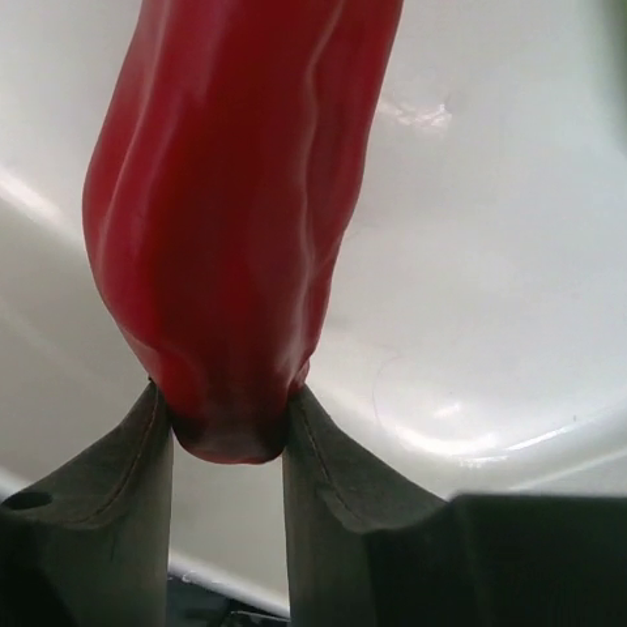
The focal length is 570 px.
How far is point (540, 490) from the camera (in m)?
0.243
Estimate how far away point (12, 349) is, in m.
0.170
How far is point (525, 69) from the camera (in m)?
0.148
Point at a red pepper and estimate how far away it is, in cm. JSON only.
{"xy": [224, 183], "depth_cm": 8.0}
